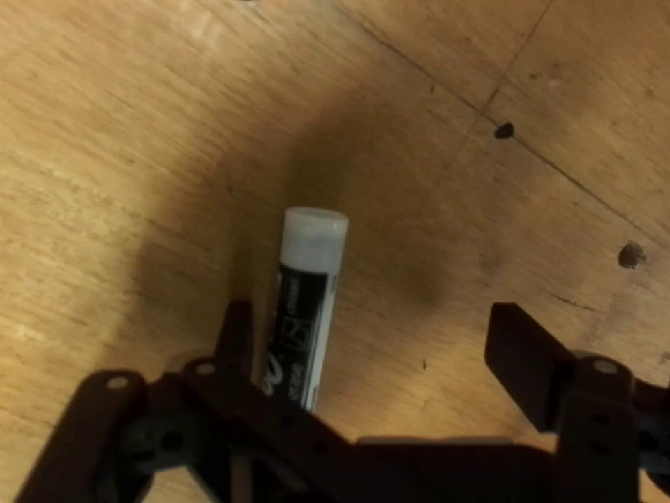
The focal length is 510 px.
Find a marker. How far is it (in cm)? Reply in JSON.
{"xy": [303, 307], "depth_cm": 14.1}
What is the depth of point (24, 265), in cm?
13.9
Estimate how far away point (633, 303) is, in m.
0.185
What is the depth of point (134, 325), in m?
0.150
